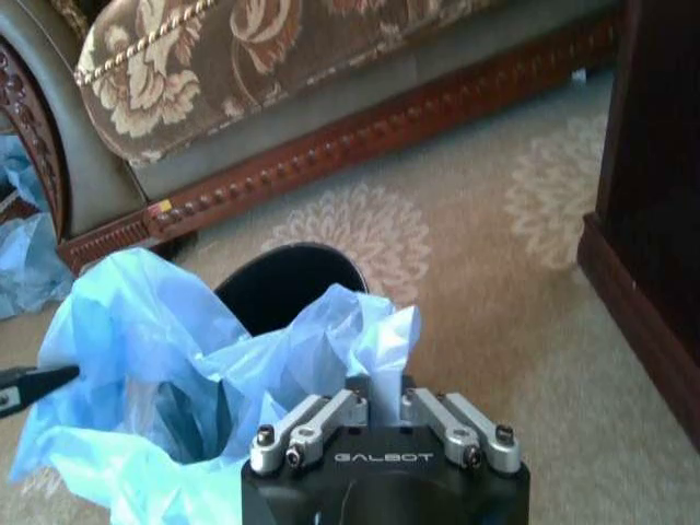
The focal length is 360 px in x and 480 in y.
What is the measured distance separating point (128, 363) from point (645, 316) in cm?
59.2

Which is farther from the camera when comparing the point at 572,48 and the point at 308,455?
the point at 572,48

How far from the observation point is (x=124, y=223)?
0.868 meters

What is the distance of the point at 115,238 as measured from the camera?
881mm

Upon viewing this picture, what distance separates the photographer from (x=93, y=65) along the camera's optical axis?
648 mm

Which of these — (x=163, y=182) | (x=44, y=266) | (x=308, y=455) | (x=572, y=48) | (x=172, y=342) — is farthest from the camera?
(x=44, y=266)

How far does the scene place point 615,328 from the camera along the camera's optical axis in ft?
1.695

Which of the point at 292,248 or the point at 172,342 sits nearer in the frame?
the point at 172,342

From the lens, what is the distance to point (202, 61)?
0.640 metres

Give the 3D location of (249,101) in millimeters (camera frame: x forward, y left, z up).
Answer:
(675, 197, 238)

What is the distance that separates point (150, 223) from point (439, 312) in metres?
0.708

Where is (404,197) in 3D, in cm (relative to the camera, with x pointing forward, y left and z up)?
(84.8, -12.0, 12.7)

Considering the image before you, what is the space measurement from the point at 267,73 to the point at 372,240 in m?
0.329

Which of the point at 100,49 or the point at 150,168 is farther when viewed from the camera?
the point at 150,168

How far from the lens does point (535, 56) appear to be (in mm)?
757

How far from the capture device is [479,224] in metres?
0.721

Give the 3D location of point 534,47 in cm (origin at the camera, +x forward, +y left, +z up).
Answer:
(75.4, -38.4, 35.2)

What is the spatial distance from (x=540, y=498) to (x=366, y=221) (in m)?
0.538

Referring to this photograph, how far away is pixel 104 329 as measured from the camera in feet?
0.993

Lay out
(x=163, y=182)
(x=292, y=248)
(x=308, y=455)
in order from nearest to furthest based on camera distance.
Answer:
(x=308, y=455), (x=292, y=248), (x=163, y=182)

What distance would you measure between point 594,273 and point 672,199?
163 mm

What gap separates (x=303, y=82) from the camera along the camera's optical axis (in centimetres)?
66.9

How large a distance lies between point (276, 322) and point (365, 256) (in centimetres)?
35.6
